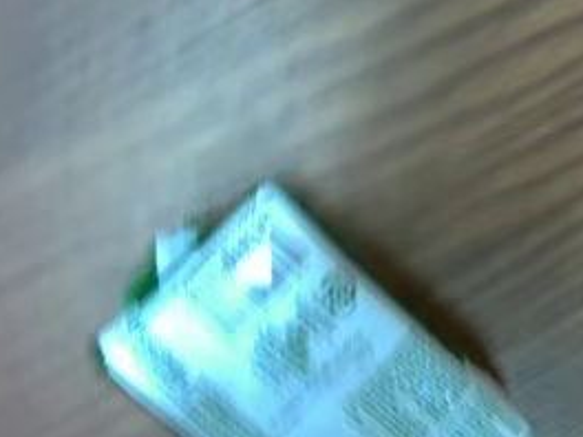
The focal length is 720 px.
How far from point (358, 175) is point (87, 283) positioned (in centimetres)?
7.2

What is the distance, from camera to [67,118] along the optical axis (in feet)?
0.612

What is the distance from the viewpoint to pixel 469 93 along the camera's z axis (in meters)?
0.178

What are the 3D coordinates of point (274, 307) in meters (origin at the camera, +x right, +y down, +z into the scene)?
(-0.003, 0.020, 0.162)

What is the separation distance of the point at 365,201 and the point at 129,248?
0.195 feet

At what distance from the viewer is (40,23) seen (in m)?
0.184

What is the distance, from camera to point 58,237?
0.623 feet

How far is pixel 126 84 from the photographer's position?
0.184m

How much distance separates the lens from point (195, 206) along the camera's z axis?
18.7 centimetres

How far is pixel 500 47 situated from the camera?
177 mm

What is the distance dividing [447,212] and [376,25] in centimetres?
5.0

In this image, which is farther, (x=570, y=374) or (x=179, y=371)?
(x=570, y=374)

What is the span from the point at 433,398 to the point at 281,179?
0.066m

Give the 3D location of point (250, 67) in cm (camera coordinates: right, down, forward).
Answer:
(-0.9, -3.7, 18.2)

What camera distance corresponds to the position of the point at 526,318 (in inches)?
7.25

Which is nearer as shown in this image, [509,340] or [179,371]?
[179,371]

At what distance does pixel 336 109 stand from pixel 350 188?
0.020 meters

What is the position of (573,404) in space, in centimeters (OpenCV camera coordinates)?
(7.7, 5.2, 18.6)

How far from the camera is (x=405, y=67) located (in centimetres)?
17.9

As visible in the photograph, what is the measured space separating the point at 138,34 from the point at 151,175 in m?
0.034
